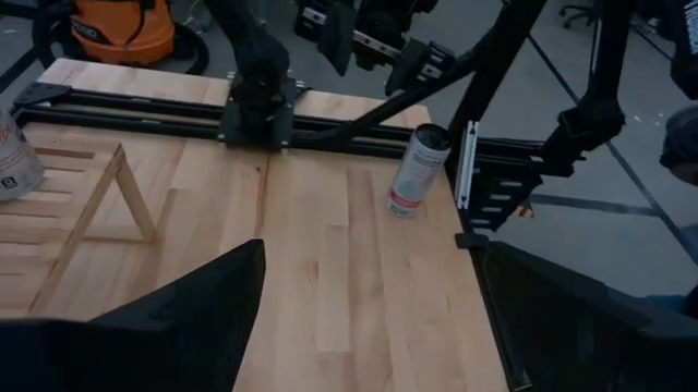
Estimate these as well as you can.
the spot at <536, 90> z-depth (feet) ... 9.5
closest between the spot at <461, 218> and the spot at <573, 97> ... spot at <461, 218>
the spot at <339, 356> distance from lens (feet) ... 1.4
